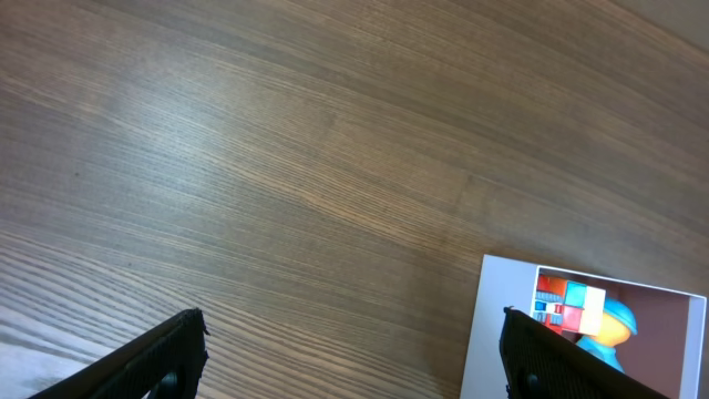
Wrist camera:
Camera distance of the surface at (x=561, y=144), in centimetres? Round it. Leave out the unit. 43
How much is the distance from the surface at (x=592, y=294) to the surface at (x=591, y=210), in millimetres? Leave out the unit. 113
